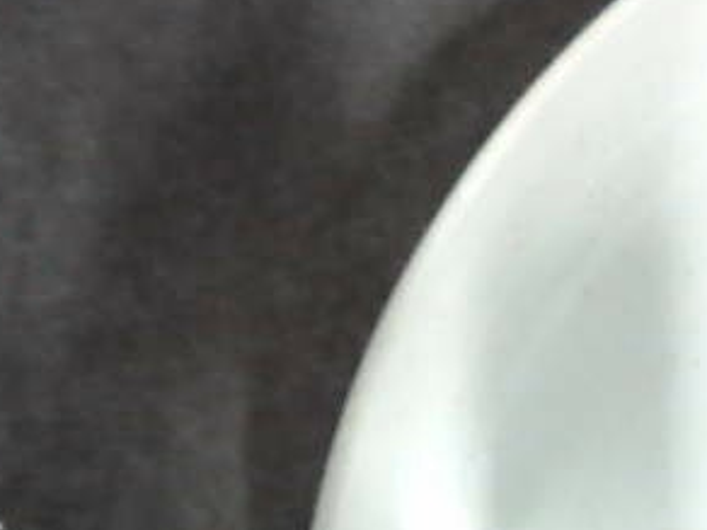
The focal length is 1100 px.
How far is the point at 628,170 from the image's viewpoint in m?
0.13

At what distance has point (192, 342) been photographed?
13.6 cm

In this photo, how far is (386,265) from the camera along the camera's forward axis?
14.2 cm

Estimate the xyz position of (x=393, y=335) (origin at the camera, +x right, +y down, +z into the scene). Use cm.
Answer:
(0.4, 0.7, 11.7)

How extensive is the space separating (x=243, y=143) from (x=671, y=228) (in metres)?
0.05

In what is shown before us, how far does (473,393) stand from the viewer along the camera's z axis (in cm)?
12.7

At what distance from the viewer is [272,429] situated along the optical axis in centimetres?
13.8

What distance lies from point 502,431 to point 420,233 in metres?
0.03

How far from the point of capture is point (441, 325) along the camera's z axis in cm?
12.1

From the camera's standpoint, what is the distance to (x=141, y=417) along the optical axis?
5.26 inches

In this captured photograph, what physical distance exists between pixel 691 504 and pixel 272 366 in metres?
0.06

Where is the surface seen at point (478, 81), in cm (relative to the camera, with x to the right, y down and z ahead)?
(1.6, -2.3, 14.6)

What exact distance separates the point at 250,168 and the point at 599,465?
0.06 m

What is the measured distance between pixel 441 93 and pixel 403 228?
0.059 feet

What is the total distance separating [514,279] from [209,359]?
39 millimetres

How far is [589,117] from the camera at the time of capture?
12.5 centimetres

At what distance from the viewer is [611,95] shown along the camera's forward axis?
12.6 centimetres

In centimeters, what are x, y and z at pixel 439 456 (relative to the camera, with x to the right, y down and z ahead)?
(1.0, 2.2, 12.5)
